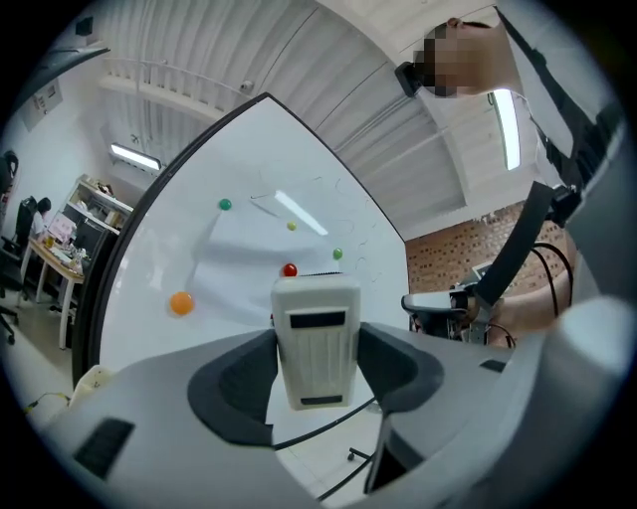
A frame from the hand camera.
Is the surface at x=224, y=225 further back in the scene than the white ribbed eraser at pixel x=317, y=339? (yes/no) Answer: Yes.
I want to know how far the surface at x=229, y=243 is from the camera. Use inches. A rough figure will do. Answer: Around 9 inches.
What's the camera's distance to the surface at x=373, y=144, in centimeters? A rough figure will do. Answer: Around 153 centimeters.
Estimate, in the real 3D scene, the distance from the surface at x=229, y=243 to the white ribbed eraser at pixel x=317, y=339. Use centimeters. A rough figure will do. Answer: Around 21 centimeters.
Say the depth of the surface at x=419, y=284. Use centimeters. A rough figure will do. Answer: Around 200 centimeters.
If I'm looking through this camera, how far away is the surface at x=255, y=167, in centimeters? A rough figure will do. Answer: Around 30 centimeters.
